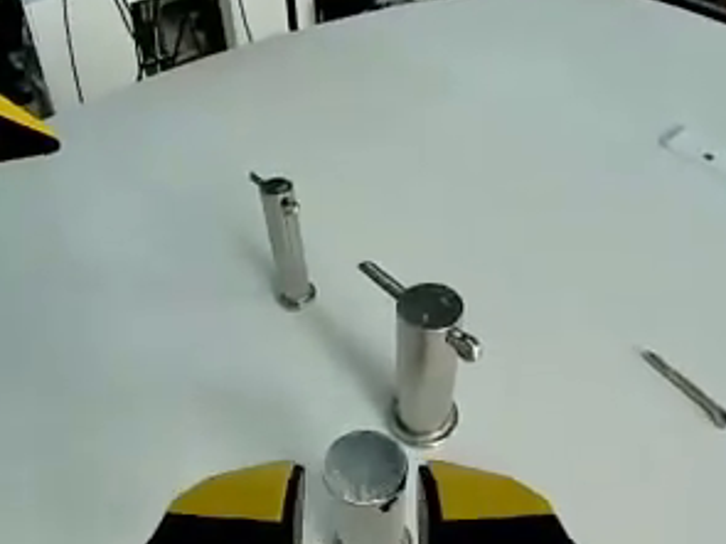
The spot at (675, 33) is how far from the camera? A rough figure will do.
24 inches
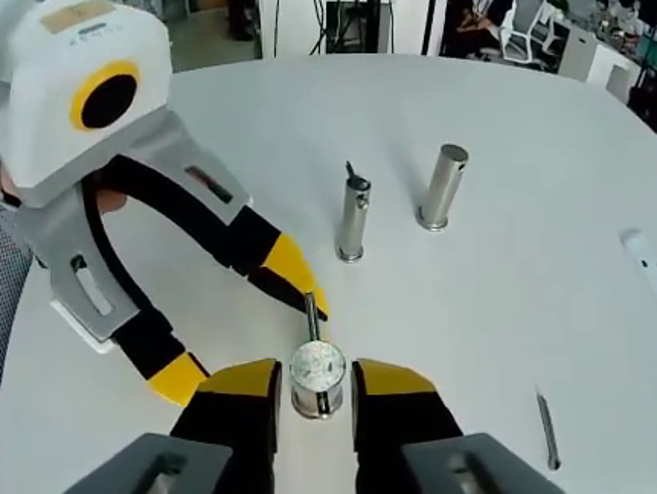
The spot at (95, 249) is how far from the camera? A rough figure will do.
4 inches
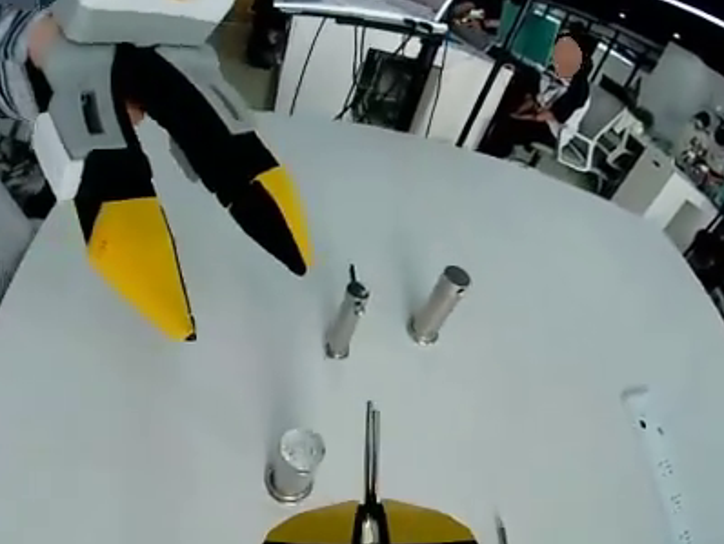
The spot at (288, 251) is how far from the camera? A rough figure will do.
6 inches
